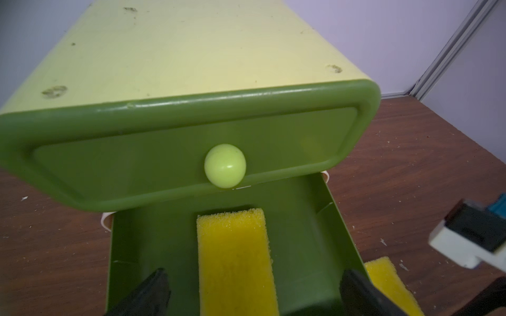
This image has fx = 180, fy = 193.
> I need the distance from the fingertips to the yellow sponge at pixel (241,247). [millimetres] Answer in JSON.
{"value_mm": 83}
